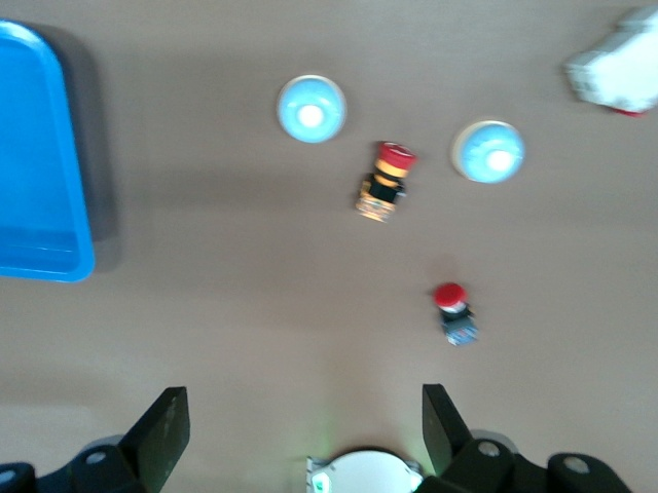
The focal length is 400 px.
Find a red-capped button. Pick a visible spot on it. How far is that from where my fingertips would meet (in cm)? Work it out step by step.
Where the fingertips would meet: pixel (305, 392), depth: about 16.4 cm
Red-capped button: pixel (448, 295), depth: about 48.3 cm
Ahead = object depth - fingertip depth = 48.3 - 16.4 = 31.9 cm
Right of the fingertips: about 15.3 cm
Down from the fingertips: about -0.2 cm
Total distance = sqrt(ahead^2 + right^2 + down^2) = sqrt(31.9^2 + 15.3^2 + (-0.2)^2) = 35.4 cm
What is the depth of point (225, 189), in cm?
43.4
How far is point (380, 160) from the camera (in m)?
0.400
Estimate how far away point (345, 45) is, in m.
0.368
